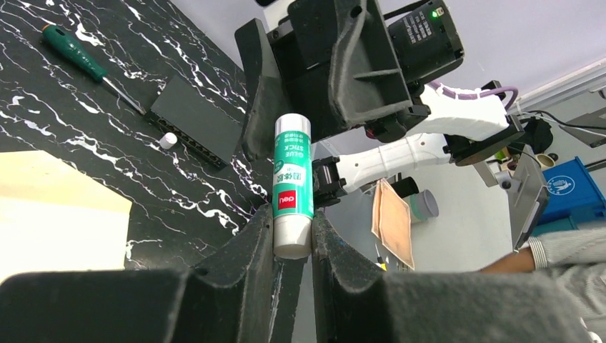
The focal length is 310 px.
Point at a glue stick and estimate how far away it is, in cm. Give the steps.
Location: (293, 182)
Endpoints: (273, 186), (312, 186)
Size in pixels = 312 − 273 = 39 px
True size ≈ 1.8 cm
Distance from the camera = focal length × true size / size in pixels = 310 × 1.8 / 39 = 14.3 cm
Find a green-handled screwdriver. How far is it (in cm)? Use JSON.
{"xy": [66, 44], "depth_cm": 42.4}
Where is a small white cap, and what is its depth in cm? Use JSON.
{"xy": [167, 142], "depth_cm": 49.2}
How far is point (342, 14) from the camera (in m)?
0.19
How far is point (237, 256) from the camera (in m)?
0.08
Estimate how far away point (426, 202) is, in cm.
266.6
